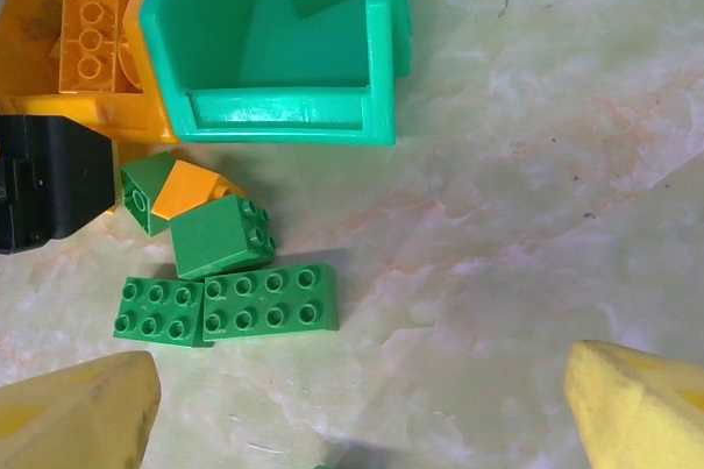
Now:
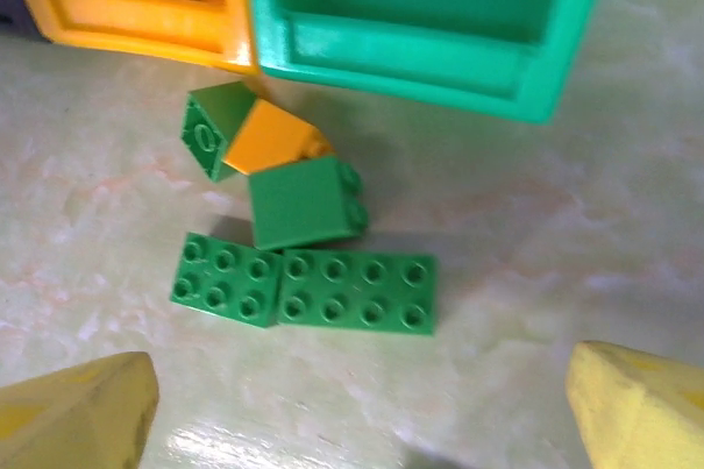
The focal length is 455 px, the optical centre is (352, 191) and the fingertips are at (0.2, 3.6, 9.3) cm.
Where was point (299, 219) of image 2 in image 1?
[210, 247]
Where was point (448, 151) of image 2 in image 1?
[335, 182]
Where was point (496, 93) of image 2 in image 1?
[350, 127]
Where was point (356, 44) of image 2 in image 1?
[242, 106]
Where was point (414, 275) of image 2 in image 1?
[305, 279]
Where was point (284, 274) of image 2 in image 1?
[205, 297]
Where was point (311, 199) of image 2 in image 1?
[218, 230]
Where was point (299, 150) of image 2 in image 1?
[208, 194]
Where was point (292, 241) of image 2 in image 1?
[208, 267]
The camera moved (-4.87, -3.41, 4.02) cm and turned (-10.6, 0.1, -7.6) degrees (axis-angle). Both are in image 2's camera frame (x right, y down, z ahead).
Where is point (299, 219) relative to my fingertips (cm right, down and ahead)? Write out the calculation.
Same point in image 1: (210, 247)
Lens distortion: small
Without the rotation = (210, 247) rotated by (10.6, -0.1, 7.6) degrees = (209, 143)
Parallax in x = 209 - 299 = -90 px
Pixels from centre = 209 - 352 = -143 px
Depth = (focal length · move right - pixels from centre · move ahead) / parallax = (455 · (-4.87) - (-143) · 4.02) / (-90) = (-2215.85 - (-574.86)) / (-90) = -1640.99 / (-90) = 18.2 cm
Right of the camera = (x - centre x) · depth / focal length = (299 - 352) · 18.2 / 455 = -2.1 cm
Down from the camera = (y - centre y) · depth / focal length = (219 - 191) · 18.2 / 455 = 1.1 cm
Offset = (right, down, depth) - fingertips = (-2.1, 1.1, 18.2) - (0.2, 3.6, 9.3) = (-2.3, -2.5, 8.9) cm
Is that point where the fingertips would close? no
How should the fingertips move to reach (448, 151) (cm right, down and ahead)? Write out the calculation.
Same point in image 1: (335, 182)
Lens distortion: small
Without the rotation = (335, 182) rotated by (10.6, -0.1, 7.6) degrees = (341, 94)
Parallax in x = 341 - 448 = -107 px
Pixels from centre = 341 - 352 = -11 px
Depth = (focal length · move right - pixels from centre · move ahead) / parallax = (455 · (-4.87) - (-11) · 4.02) / (-107) = (-2215.85 - (-44.22)) / (-107) = -2171.63 / (-107) = 20.3 cm
Right of the camera = (x - centre x) · depth / focal length = (448 - 352) · 20.3 / 455 = 4.3 cm
Down from the camera = (y - centre y) · depth / focal length = (151 - 191) · 20.3 / 455 = -1.8 cm
Offset = (right, down, depth) - fingertips = (4.3, -1.8, 20.3) - (0.2, 3.6, 9.3) = (4.1, -5.4, 11.0) cm
Is that point where the fingertips would close? no
